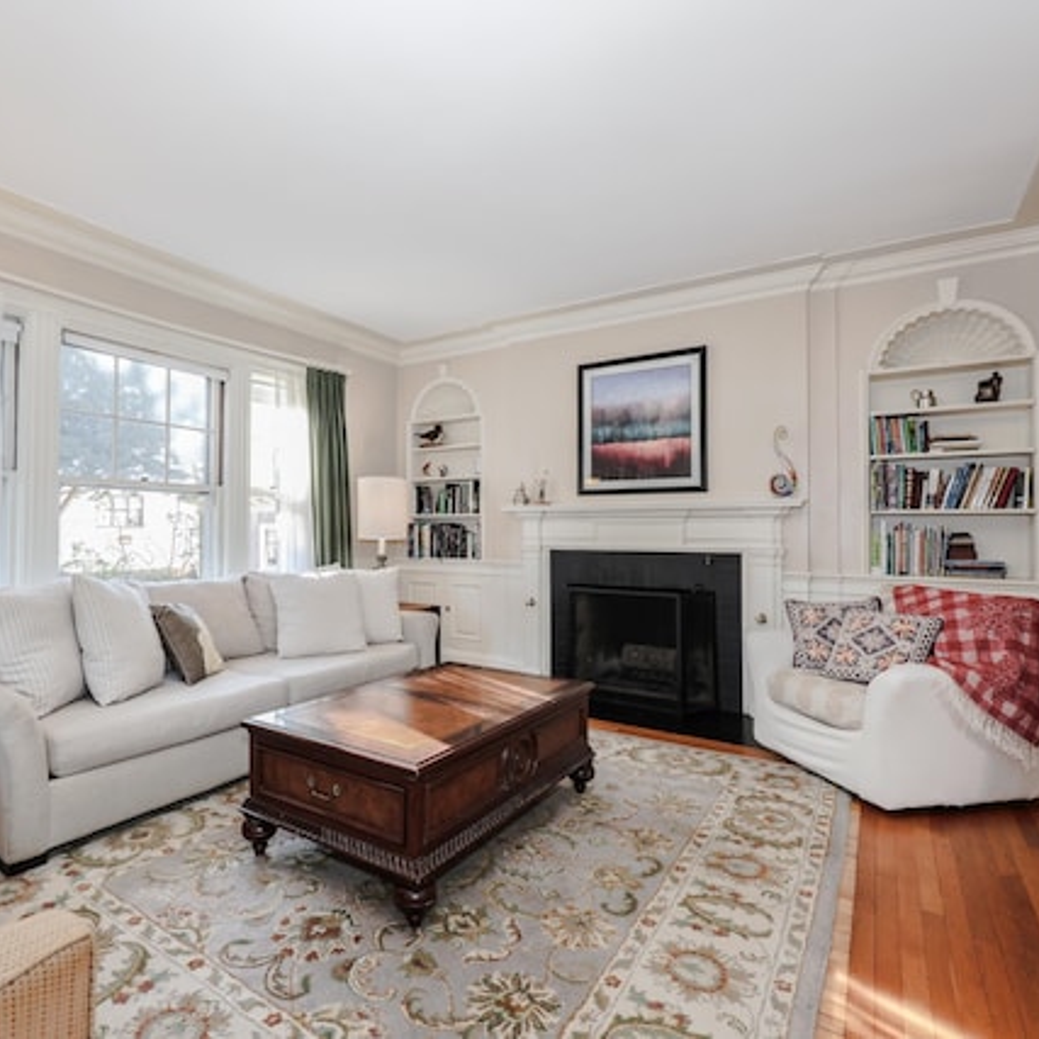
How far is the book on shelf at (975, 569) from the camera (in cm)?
349.8
